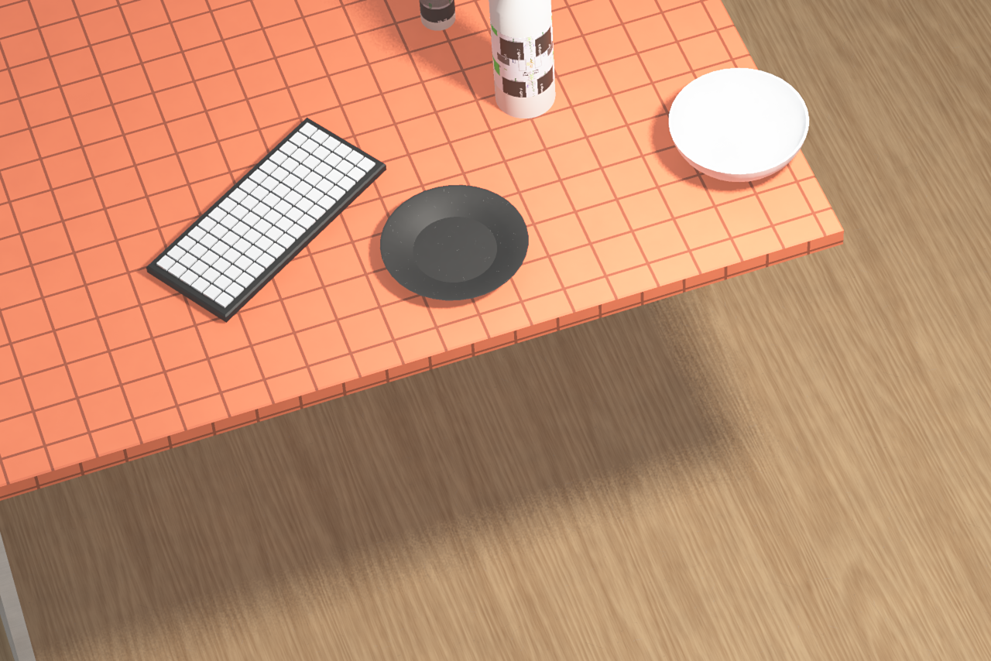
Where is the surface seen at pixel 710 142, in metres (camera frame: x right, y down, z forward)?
(0.267, -0.234, 4.416)

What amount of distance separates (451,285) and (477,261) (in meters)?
0.05

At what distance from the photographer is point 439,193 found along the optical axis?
172.06 inches

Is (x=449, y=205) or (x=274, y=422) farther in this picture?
(x=274, y=422)

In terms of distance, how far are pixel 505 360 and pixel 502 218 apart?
0.81 meters

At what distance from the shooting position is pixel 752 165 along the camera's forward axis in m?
4.39

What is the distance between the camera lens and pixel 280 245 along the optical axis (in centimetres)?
433.4

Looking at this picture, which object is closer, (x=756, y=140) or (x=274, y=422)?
(x=756, y=140)

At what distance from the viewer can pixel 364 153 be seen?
441.8 centimetres

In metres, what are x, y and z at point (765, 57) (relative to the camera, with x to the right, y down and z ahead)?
(0.415, -0.420, 5.465)

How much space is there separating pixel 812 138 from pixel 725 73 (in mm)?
960

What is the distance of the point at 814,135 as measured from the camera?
536.5cm

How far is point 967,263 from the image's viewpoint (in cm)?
520.1

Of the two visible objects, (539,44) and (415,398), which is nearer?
(539,44)

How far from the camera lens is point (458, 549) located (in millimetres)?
4934

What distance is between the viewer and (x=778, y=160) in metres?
4.38

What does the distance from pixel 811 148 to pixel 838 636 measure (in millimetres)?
871
